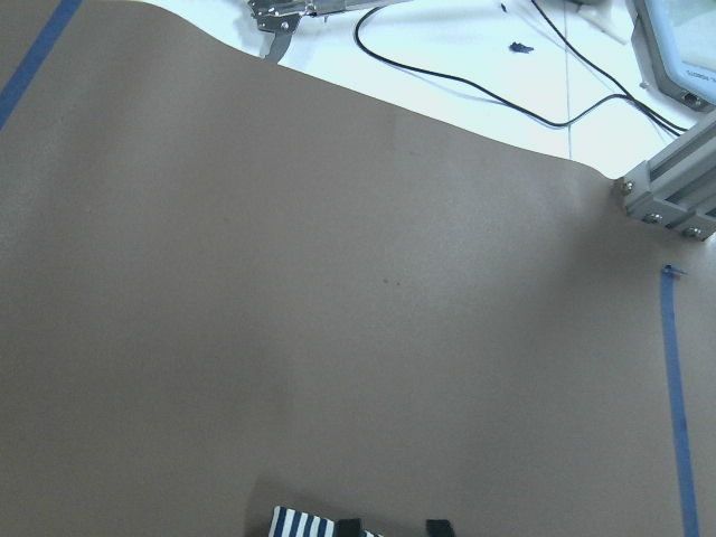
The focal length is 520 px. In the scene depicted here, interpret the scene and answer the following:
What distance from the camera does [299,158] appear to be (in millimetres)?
299

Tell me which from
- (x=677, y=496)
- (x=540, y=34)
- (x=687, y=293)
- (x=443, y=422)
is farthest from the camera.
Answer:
(x=540, y=34)

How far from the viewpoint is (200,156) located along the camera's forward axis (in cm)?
28.1

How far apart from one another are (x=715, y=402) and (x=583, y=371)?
0.308ft

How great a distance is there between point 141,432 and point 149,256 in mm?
82

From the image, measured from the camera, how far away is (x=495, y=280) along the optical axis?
0.999 ft

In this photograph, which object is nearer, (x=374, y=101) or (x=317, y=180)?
(x=317, y=180)

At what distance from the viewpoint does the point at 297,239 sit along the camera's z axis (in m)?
0.278

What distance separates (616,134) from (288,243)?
443 millimetres

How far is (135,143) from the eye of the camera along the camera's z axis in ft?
0.895

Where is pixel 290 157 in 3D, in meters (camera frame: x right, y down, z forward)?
(-0.039, -0.065, 0.298)

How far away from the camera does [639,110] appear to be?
58.8 centimetres

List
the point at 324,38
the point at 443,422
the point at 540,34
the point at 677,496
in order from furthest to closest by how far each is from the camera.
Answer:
1. the point at 540,34
2. the point at 324,38
3. the point at 677,496
4. the point at 443,422

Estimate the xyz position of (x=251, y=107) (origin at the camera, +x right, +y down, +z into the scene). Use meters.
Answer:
(-0.063, -0.095, 0.303)

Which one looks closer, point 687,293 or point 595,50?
point 687,293

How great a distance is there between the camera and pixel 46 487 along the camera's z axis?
0.202 metres

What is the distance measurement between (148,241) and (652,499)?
29.4cm

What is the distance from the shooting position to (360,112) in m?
0.326

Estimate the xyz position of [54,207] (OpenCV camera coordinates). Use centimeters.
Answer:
(-14.5, -3.0, 24.7)

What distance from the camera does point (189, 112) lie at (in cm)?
29.0

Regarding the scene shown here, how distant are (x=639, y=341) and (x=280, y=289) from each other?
0.220 metres

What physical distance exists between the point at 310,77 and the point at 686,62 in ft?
1.721

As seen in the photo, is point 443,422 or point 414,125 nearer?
point 443,422
